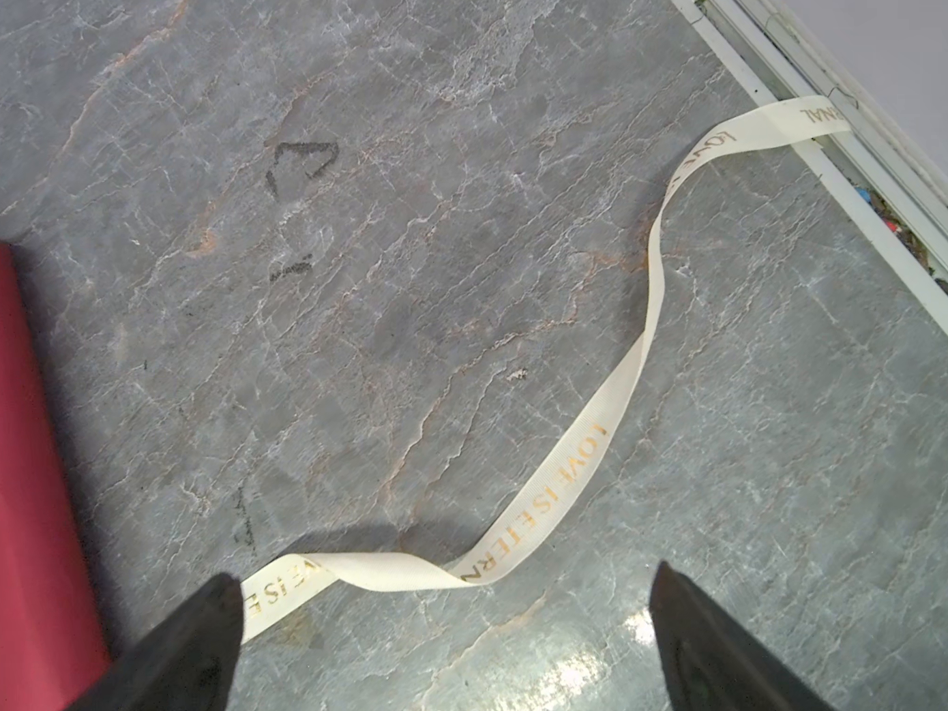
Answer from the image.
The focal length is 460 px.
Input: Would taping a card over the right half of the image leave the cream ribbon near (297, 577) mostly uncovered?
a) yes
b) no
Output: a
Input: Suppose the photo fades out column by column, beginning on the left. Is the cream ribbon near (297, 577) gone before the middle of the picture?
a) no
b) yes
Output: b
